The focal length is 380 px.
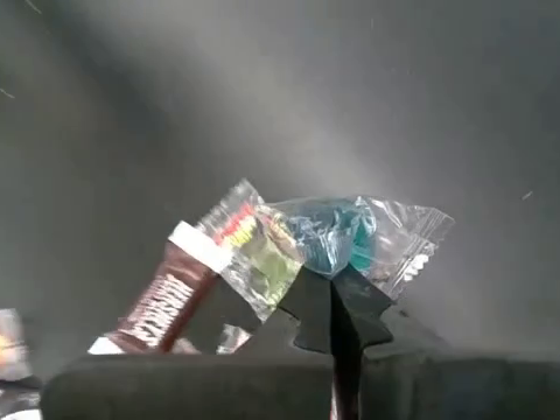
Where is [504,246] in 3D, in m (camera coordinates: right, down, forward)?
(0.103, 0.017, 0.173)

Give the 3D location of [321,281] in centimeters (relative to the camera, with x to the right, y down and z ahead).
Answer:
(1.0, 1.7, 9.0)

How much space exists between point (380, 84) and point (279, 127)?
0.184 feet

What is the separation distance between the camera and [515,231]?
0.568 feet

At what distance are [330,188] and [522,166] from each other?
0.296 ft

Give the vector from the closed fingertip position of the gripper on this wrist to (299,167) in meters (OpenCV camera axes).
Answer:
(-0.002, -0.040, 0.083)

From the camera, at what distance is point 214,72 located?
208 mm

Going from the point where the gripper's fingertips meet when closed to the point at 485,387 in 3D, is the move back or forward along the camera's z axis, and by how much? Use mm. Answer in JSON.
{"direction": "back", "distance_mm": 74}

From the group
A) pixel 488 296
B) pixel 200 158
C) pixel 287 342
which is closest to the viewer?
pixel 287 342

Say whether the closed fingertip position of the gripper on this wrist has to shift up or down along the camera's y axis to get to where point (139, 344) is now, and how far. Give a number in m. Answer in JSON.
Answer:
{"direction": "down", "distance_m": 0.047}

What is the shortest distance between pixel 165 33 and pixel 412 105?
0.470ft

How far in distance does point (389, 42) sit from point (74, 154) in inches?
7.14

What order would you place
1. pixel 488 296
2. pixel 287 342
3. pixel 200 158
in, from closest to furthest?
pixel 287 342 < pixel 488 296 < pixel 200 158

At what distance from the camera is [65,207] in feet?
0.682

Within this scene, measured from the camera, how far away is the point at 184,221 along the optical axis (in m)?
0.197

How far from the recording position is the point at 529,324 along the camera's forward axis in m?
0.166

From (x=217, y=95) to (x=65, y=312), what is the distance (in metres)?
0.139

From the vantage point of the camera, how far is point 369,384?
0.209 feet

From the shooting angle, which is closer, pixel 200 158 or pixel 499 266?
pixel 499 266

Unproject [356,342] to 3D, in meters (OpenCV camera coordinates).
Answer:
(0.014, 0.024, 0.069)

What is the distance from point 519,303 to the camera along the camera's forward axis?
6.62 inches

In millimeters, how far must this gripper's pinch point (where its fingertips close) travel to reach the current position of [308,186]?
87

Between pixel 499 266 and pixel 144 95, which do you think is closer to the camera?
pixel 499 266

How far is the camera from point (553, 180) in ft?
0.572

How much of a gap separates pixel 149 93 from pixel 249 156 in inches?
2.73

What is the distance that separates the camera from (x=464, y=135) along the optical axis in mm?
183
